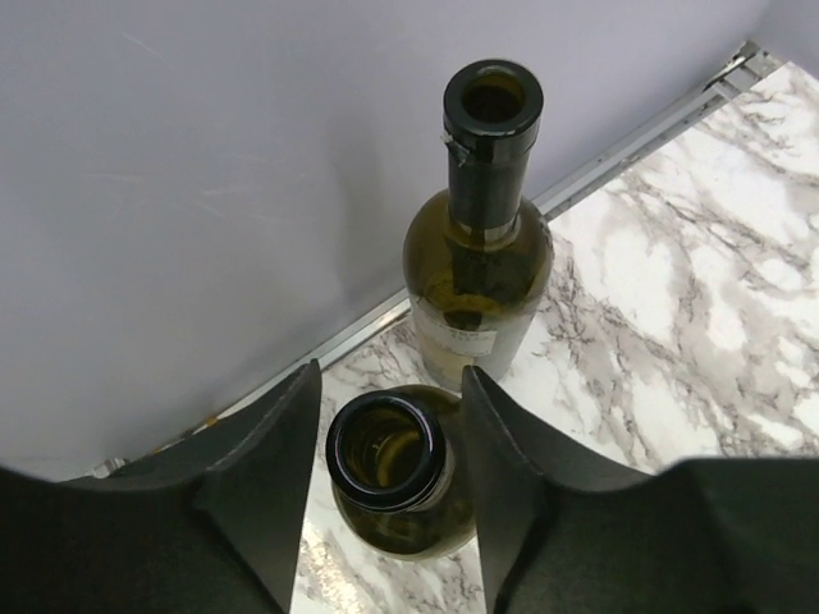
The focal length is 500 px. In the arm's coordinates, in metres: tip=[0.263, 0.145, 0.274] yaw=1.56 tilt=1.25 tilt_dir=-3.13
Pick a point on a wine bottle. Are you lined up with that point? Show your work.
Wine bottle: at (384, 450)
Going straight down, the gripper lands at: (421, 459)
Gap right in the picture ≈ 0.000 m
Gap up in the picture ≈ -0.023 m
Picture right, in the arm's axes = (cos(yaw), sin(yaw)) = (cos(1.56), sin(1.56)) = (0.011, 1.000)
Picture up, in the arm's axes = (-sin(yaw), cos(yaw)) = (-1.000, 0.011)
Move = gap right × picture right + gap up × picture up = 0.000 × (0.011, 1.000) + (-0.023) × (-1.000, 0.011) = (0.023, 0.000) m
Target = tip + move = (0.263, 0.145) + (0.023, 0.000) = (0.286, 0.145) m
Length of the move = √(0.023² + 0.000²) = 0.023 m
Lined up (within 0.02 m)? 0.023 ≥ 0.02, so no
